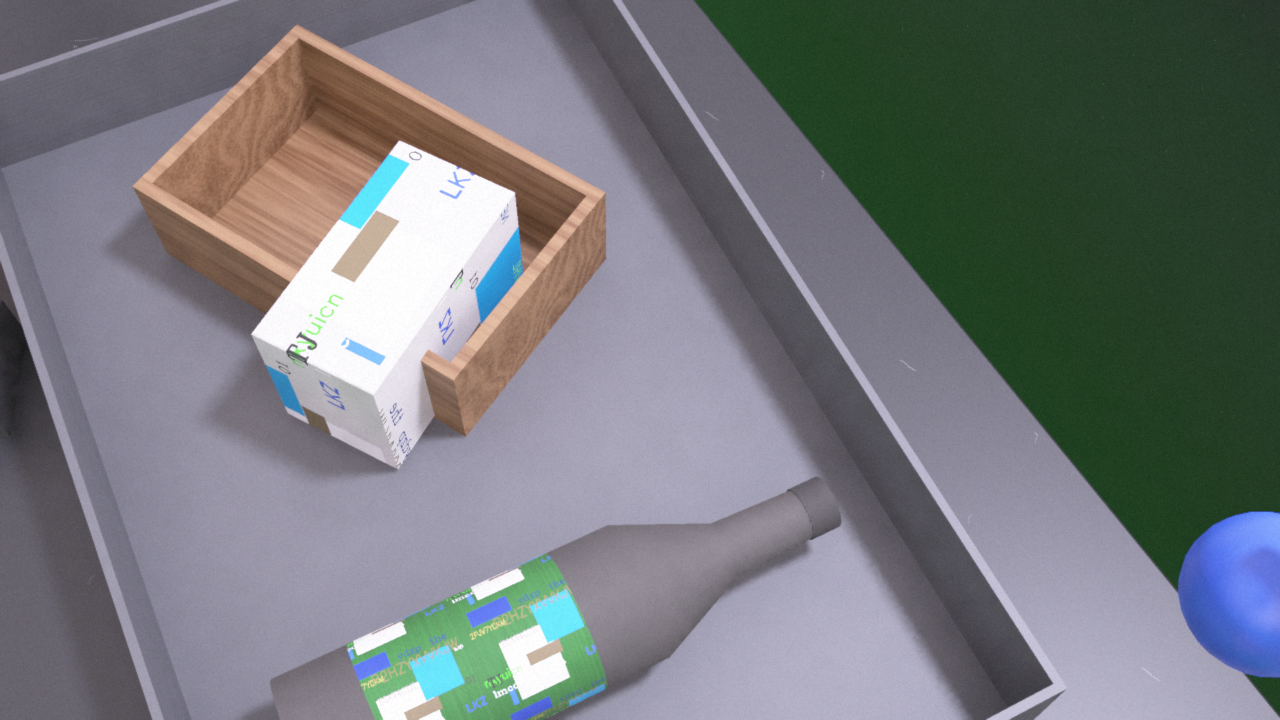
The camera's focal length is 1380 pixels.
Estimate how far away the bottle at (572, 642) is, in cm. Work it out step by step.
Real size ≈ 7.4 cm
Edges: (534, 558), (595, 692)
Size in pixels = √((595 − 534)² + (692 − 558)²) = 147 px
Depth = focal length × real size / size in pixels = 1380 × 7.4 / 147 = 69.5 cm
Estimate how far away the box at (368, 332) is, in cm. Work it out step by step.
Real size ≈ 16.9 cm
Edges: (311, 424), (468, 172)
Size in pixels = √((468 − 311)² + (424 − 172)²) = 297 px
Depth = focal length × real size / size in pixels = 1380 × 16.9 / 297 = 78.5 cm
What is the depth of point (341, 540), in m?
0.777
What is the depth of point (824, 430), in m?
0.815
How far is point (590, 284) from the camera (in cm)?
86.1
